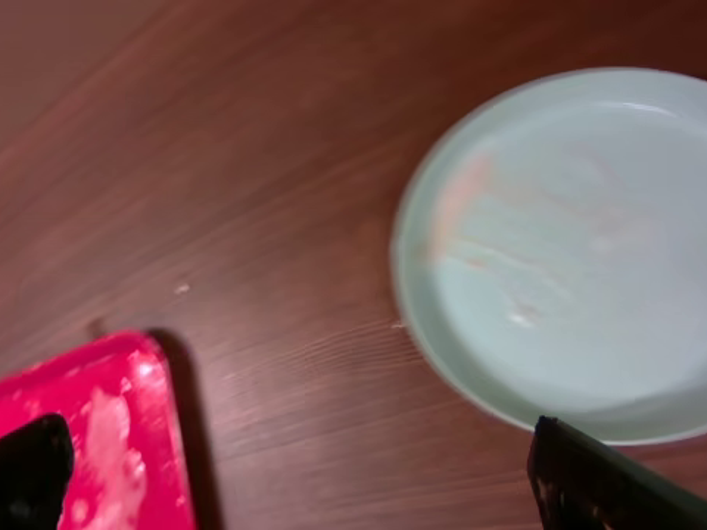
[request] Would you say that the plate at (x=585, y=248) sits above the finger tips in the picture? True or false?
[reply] true
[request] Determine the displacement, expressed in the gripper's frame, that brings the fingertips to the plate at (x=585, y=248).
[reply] 0.153 m right, 0.028 m down, 0.166 m forward
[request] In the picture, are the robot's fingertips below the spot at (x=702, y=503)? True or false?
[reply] false
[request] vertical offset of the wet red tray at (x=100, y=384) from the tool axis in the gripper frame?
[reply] 0.194 m down
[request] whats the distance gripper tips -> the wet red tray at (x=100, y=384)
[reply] 0.364 m
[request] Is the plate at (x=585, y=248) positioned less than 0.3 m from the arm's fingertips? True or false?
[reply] true
